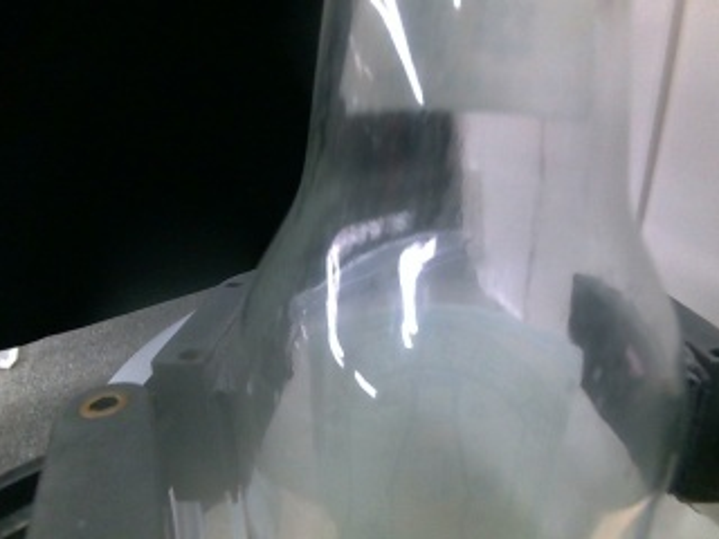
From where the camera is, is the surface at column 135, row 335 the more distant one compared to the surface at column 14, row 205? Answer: yes
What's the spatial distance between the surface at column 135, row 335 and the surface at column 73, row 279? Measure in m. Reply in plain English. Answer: Straight-line distance, the surface at column 135, row 335 to the surface at column 73, row 279: 0.29 m.
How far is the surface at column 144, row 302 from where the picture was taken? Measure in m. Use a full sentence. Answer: The distance from the camera to the surface at column 144, row 302 comes out to 1.49 m.
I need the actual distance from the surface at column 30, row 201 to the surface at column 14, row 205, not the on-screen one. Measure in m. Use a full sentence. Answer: From the surface at column 30, row 201 to the surface at column 14, row 205 it is 0.04 m.
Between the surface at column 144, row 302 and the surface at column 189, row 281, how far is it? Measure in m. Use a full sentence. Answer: The surface at column 144, row 302 lies at a distance from the surface at column 189, row 281 of about 0.15 m.
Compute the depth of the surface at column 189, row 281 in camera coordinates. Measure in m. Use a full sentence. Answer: In camera coordinates, the surface at column 189, row 281 has a depth of 1.47 m.
